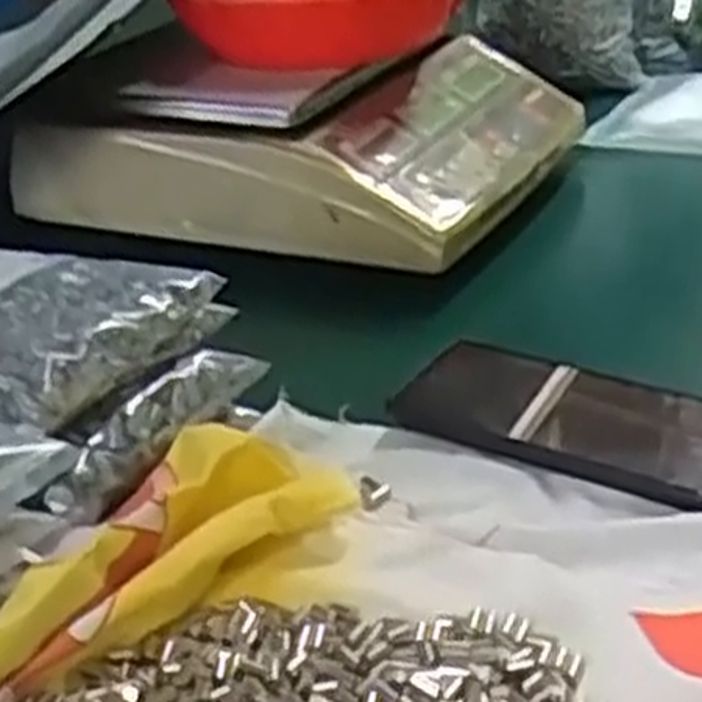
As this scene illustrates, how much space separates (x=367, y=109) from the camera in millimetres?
776

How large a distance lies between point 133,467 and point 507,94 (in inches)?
18.51

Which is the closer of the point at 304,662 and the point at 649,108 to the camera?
the point at 304,662

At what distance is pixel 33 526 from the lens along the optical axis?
1.467ft

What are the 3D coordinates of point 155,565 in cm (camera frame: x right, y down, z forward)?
(-7.3, 8.0, 45.5)

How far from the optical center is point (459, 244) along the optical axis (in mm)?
708

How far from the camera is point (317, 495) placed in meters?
0.494

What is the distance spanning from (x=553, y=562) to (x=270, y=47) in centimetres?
44.4

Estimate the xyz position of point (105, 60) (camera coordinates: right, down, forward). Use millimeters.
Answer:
(-178, -210, 894)

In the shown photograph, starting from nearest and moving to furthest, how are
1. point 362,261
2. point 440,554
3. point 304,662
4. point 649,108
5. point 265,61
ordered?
point 304,662 → point 440,554 → point 362,261 → point 265,61 → point 649,108

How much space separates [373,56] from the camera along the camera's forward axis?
0.820 m

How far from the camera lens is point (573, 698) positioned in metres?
0.415

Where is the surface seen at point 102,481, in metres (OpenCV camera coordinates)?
(-0.102, 0.053, 0.498)

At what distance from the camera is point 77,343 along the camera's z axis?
19.35 inches

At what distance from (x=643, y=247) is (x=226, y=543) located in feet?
1.715

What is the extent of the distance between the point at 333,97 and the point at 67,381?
33.0 cm

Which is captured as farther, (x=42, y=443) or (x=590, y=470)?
(x=590, y=470)

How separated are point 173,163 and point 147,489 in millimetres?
325

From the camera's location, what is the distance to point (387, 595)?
1.561 ft

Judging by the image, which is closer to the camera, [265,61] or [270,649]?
[270,649]

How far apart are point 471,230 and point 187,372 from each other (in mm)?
231

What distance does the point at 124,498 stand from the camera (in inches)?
19.79

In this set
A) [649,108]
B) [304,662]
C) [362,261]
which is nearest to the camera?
[304,662]
